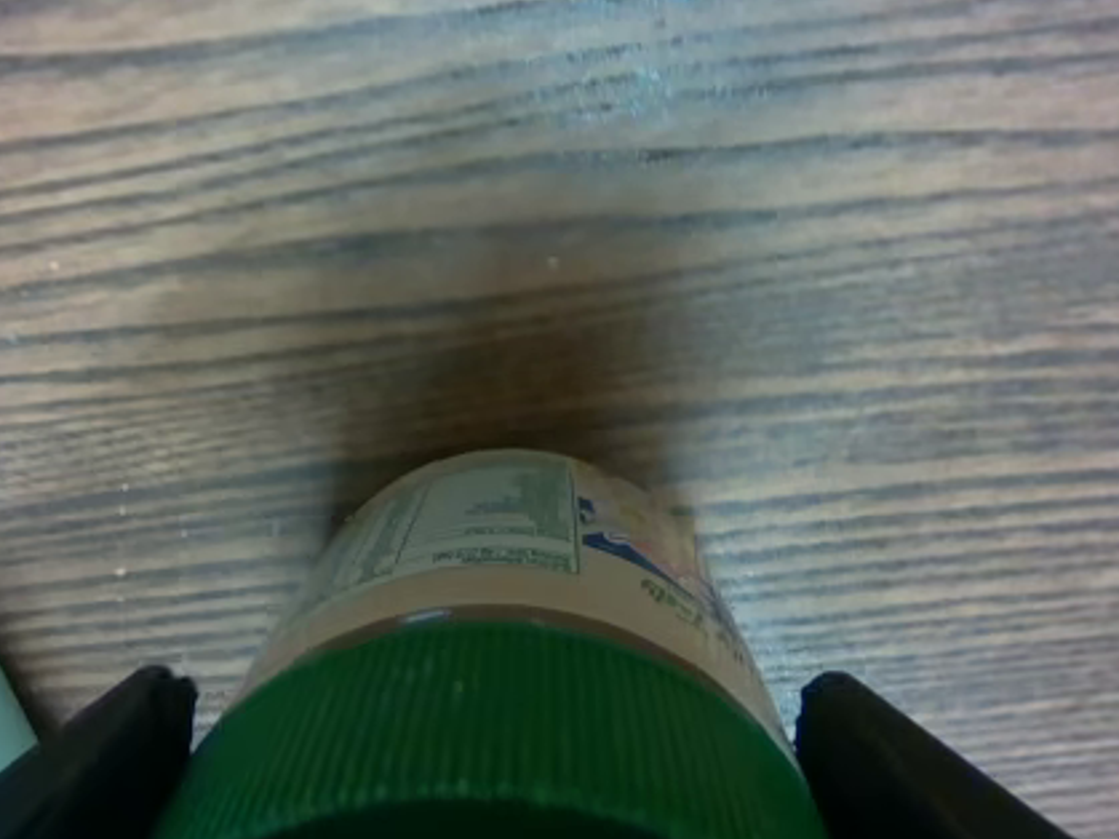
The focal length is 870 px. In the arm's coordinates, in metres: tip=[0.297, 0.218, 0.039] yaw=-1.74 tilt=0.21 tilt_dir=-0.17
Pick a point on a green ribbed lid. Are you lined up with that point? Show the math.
Green ribbed lid: at (498, 768)
Spot straight below the gripper: (516, 549)
Offset right in the image ≈ -0.001 m
Offset up in the image ≈ 0.014 m (measured in the arm's xy plane; from this camera angle, the point appears below the landing spot)
Image right, in the arm's axes = (cos(yaw), sin(yaw)) = (cos(-1.74), sin(-1.74)) = (-0.168, -0.986)
Image up, in the arm's axes = (-sin(yaw), cos(yaw)) = (0.986, -0.168)
Move = offset right × image right + offset up × image up = -0.001 × (-0.168, -0.986) + 0.014 × (0.986, -0.168) = (0.014, -0.001) m
Target = tip + move = (0.297, 0.218) + (0.014, -0.001) = (0.311, 0.217) m
Distance to move = √(0.014² + (-0.001)²) = 0.014 m
Lined up (within 0.02 m)? 0.014 < 0.02, so yes
